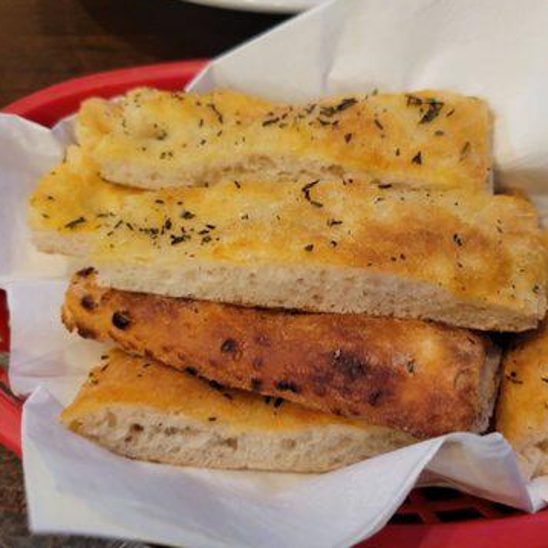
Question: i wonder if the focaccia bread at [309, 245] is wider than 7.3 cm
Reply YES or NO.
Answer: NO

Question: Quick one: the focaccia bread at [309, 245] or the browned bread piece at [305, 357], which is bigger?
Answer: the focaccia bread

